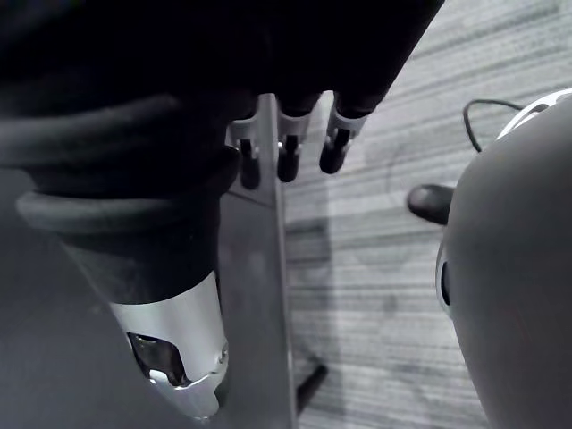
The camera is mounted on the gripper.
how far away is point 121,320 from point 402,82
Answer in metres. 0.732 m
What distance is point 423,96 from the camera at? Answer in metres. 0.597 m
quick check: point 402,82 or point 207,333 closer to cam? point 207,333
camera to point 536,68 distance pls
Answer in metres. 0.482 m
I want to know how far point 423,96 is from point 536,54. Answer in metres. 0.193 m
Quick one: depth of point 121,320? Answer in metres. 0.066 m
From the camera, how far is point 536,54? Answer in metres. 0.482 m
